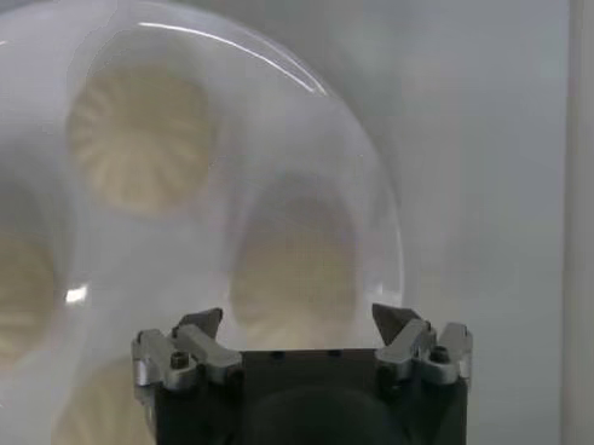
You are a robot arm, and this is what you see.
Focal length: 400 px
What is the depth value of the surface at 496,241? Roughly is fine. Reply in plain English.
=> 12 inches, roughly.
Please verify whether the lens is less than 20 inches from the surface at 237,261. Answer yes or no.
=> yes
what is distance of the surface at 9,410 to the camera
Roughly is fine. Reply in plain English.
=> The camera is 9 inches from the surface at 9,410.
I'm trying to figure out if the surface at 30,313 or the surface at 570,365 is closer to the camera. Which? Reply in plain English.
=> The surface at 30,313, I think.
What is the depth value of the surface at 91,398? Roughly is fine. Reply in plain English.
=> Approximately 9 inches.
